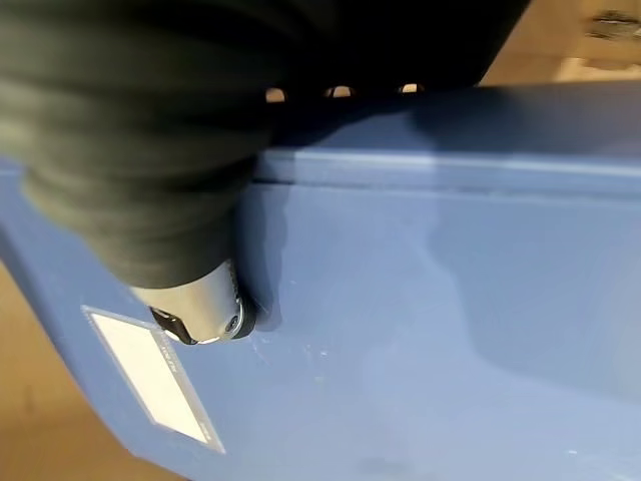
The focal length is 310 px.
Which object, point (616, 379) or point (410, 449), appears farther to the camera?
point (410, 449)

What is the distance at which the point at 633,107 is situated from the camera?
5.9 cm

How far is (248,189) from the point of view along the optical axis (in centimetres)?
7.9

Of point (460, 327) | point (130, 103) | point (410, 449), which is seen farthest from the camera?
point (410, 449)

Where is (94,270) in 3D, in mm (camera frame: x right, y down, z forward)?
(-80, 6, 121)

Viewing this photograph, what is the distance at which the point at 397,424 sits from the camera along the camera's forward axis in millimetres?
106

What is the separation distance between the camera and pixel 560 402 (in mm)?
82

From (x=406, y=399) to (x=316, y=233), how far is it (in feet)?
0.202

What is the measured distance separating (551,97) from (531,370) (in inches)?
2.63

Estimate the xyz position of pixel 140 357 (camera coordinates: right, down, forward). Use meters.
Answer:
(-0.073, 0.046, 0.141)

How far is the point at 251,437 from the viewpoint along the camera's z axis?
0.477ft

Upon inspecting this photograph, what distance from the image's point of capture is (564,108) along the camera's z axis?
2.78 inches

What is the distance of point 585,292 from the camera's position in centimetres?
6.6

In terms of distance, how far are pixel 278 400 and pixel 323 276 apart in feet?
0.212

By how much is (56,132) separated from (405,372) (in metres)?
0.102

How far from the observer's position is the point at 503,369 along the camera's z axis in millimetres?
82

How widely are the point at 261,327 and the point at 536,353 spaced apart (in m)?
0.076

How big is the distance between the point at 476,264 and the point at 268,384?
0.085 m

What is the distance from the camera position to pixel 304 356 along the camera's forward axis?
0.105m

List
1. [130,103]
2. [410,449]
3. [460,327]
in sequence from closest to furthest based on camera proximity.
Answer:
[130,103]
[460,327]
[410,449]

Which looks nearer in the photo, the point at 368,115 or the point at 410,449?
the point at 368,115

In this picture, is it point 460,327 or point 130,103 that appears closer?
point 130,103

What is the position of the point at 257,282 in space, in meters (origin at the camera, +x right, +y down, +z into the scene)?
(-0.014, 0.008, 0.096)
